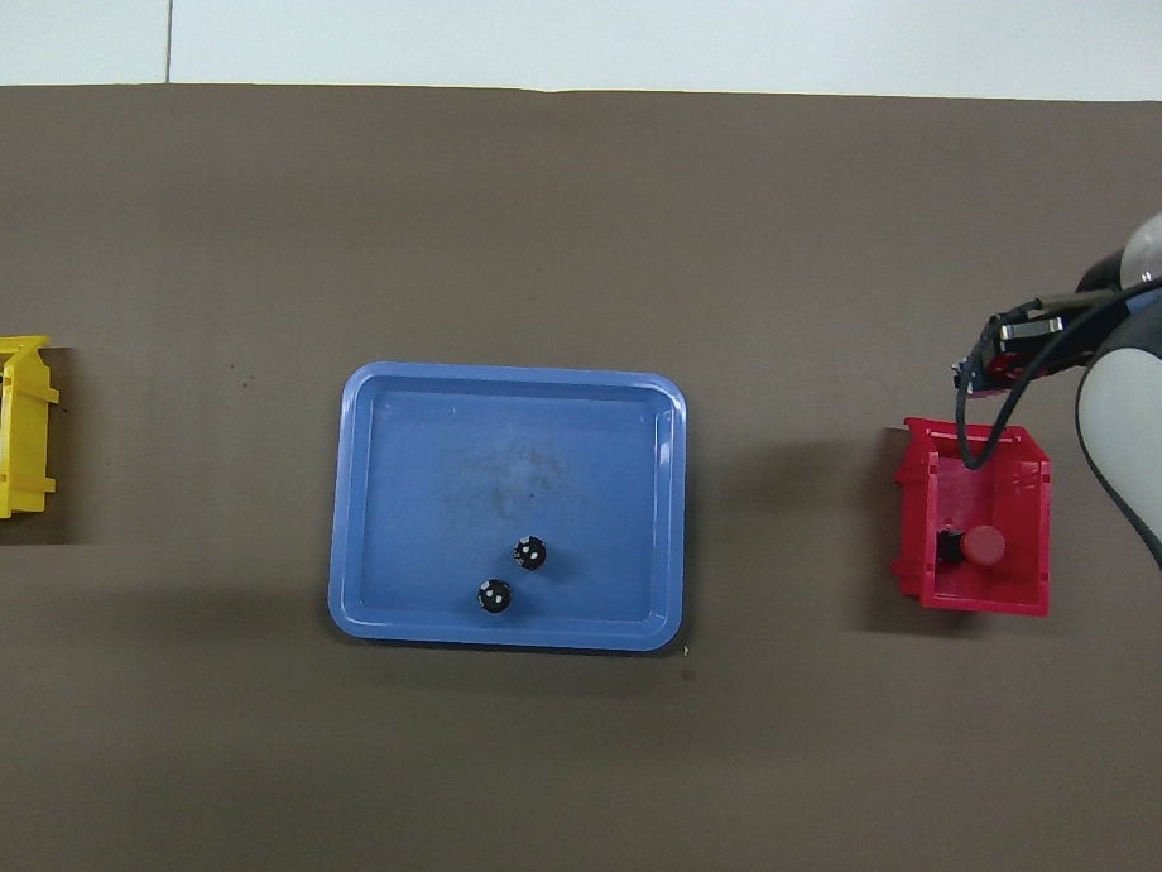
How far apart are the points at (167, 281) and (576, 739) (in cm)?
61.0
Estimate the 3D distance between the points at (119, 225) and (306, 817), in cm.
61.5
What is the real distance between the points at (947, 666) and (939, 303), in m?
0.36
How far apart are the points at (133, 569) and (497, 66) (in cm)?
63.0
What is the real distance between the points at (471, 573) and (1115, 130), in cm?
80.1
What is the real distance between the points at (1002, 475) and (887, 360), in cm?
15.4
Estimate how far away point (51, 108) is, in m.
0.90
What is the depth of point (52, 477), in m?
0.85
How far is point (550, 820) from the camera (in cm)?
81.6
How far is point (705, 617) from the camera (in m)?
0.84
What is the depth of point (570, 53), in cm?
91.1
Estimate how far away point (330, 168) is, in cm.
89.1
